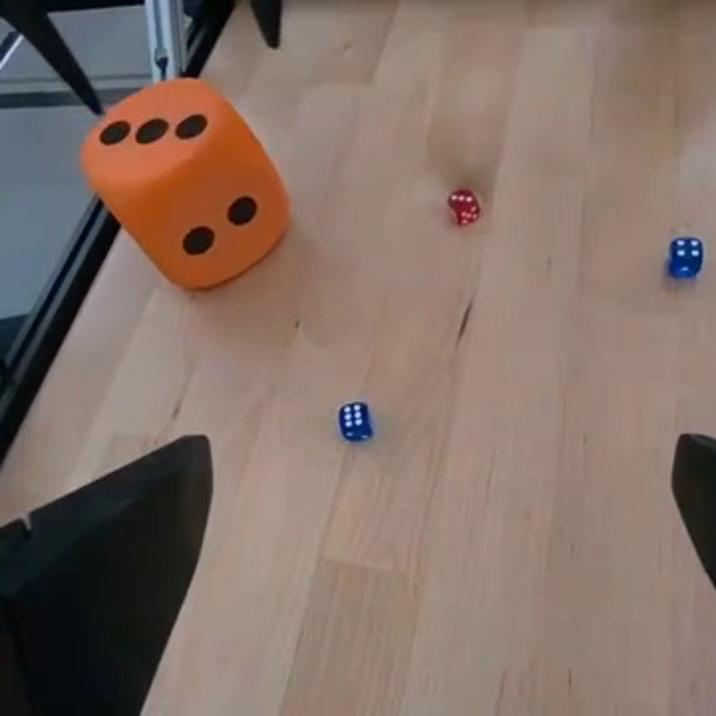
For a student exercise: find the displacement, in the gripper frame, from the fingertips to the red die seen at (462,201).
=> 2.7 cm right, then 1.0 cm up, then 25.9 cm forward
Is the small blue die seen at (357,416) positioned less than 8.8 cm from the arm's fingertips? Answer yes or no.
=> no
